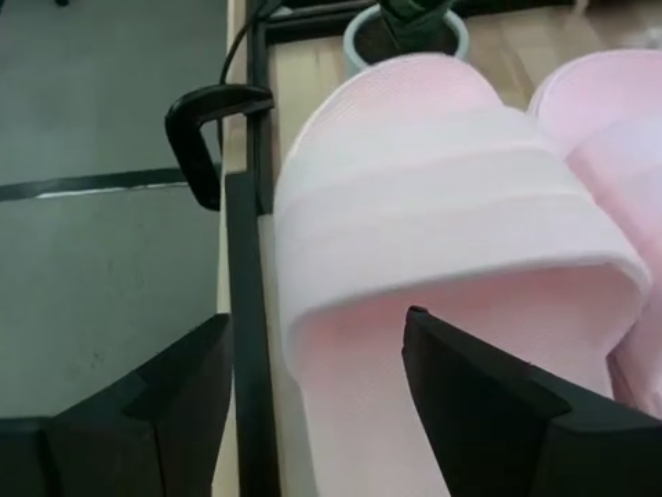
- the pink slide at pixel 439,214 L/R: Right.
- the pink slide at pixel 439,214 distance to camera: 4.7 inches.
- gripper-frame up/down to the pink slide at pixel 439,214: Up 1.0 inches.
